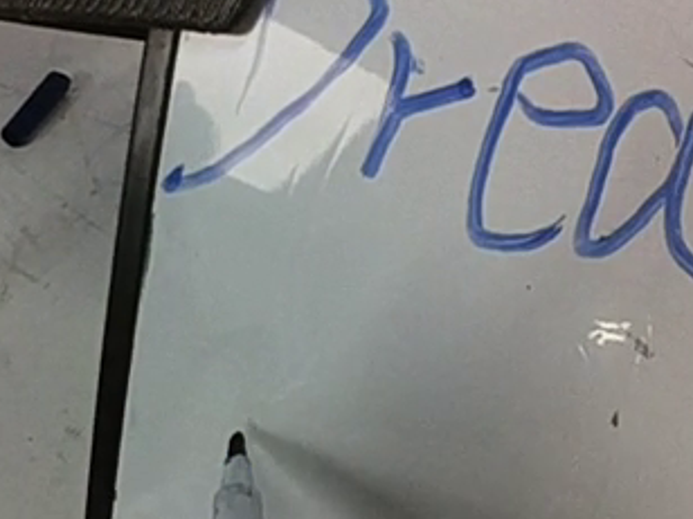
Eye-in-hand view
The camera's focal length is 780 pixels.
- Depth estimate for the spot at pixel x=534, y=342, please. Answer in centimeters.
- About 12.7 centimeters.
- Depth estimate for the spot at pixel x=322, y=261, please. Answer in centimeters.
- About 12.9 centimeters.
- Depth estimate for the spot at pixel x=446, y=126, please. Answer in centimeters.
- About 12.1 centimeters.
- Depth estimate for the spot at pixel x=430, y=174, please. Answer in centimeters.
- About 12.3 centimeters.
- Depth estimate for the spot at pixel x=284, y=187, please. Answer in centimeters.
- About 12.7 centimeters.
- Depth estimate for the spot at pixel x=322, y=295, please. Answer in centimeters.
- About 13.1 centimeters.
